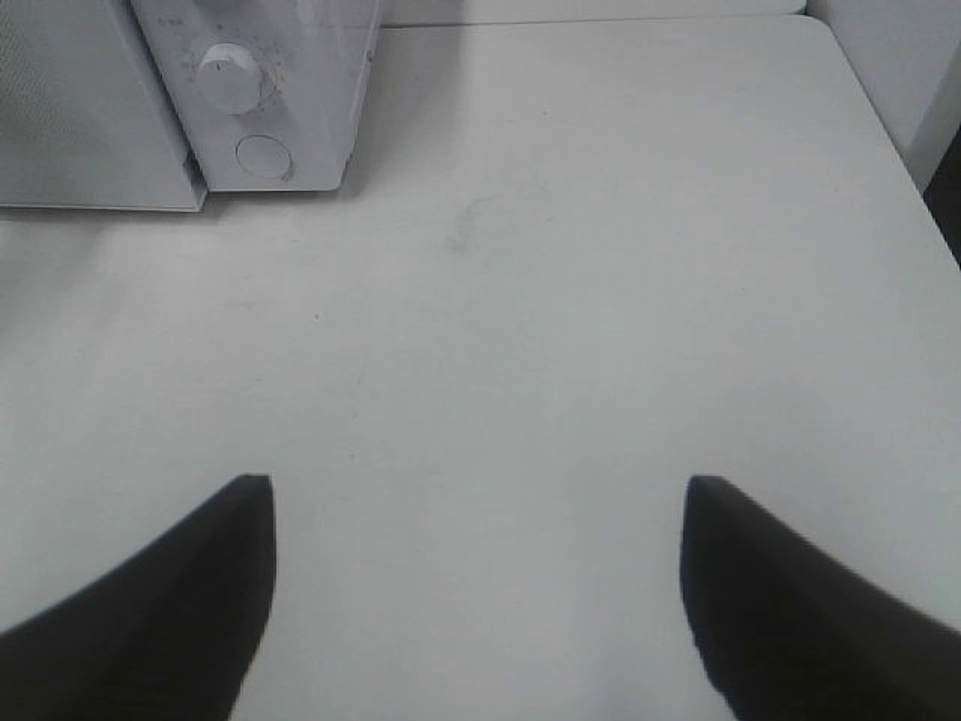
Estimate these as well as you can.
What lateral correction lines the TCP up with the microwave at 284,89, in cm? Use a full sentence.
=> I need to move sideways to line up with the microwave at 284,89, and the move is 11.1 cm left.
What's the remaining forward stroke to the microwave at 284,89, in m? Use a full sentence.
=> Along the tool axis, the microwave at 284,89 sits beyond the tool tip by 0.379 m.
